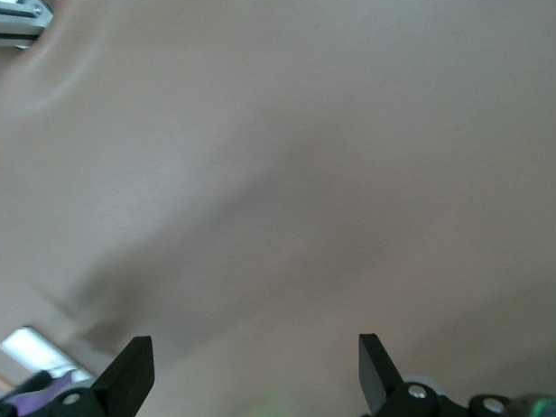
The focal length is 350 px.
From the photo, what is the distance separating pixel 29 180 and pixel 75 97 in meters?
0.185

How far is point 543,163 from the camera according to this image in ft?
1.608

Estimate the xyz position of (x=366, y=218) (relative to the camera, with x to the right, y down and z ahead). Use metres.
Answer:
(0.143, 0.017, 0.567)

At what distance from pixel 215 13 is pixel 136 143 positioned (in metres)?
0.234

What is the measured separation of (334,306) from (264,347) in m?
0.178

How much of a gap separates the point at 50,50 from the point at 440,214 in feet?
2.106

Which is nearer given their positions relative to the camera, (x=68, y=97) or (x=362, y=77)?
(x=362, y=77)

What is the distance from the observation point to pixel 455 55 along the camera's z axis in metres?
0.451

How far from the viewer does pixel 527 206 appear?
519mm

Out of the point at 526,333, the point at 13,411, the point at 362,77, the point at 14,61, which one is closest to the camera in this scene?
the point at 13,411

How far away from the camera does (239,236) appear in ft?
1.993

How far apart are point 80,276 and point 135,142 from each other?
32.0 cm

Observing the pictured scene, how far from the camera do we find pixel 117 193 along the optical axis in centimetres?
60.1

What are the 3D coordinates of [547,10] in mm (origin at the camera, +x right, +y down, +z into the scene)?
(323, -237, 416)

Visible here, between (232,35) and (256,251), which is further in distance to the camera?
(256,251)

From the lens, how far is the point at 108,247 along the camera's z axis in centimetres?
65.2

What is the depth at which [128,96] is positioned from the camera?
1.761 ft

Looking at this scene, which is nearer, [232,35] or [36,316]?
[232,35]

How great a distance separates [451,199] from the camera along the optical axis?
0.532m

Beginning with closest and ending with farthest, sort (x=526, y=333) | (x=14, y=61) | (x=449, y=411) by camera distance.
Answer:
(x=449, y=411) → (x=14, y=61) → (x=526, y=333)

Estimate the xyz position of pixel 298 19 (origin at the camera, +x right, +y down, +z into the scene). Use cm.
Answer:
(2.7, -25.0, 46.1)

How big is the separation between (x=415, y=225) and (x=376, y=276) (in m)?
0.116

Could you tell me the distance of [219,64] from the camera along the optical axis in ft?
1.640
